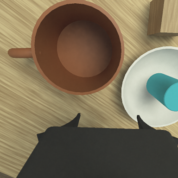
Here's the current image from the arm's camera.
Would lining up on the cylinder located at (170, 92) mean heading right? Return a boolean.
true

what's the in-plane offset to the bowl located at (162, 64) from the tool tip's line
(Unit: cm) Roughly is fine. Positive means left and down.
-8, -4

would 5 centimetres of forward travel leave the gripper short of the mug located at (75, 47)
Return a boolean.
true

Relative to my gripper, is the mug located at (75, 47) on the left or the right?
left

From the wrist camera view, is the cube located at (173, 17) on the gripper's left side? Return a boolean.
false

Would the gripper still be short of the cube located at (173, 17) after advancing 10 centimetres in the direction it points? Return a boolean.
false

